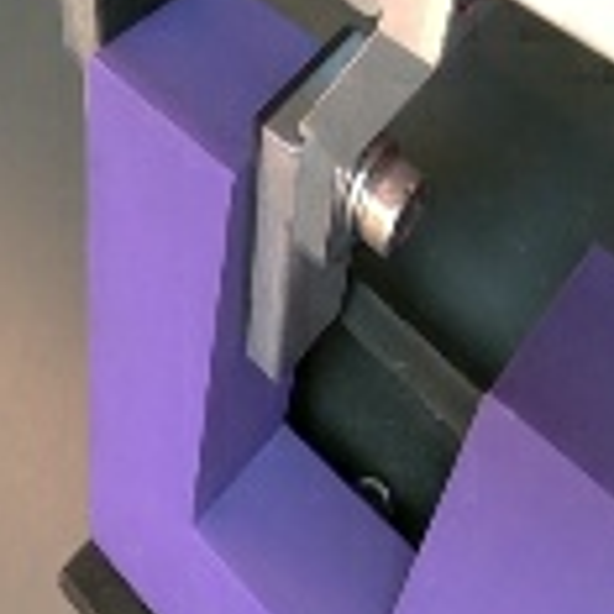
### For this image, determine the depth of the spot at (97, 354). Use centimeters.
The spot at (97, 354) sits about 15.8 centimeters away.

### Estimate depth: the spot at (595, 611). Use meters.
It's roughly 0.104 meters from the lens.

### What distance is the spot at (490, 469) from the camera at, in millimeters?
About 107 millimeters from the camera.

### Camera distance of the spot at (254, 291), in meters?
It's 0.135 meters away.

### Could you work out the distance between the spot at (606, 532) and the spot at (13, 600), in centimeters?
Around 18.8 centimeters, point to point.

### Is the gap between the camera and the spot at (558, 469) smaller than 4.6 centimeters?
Nope

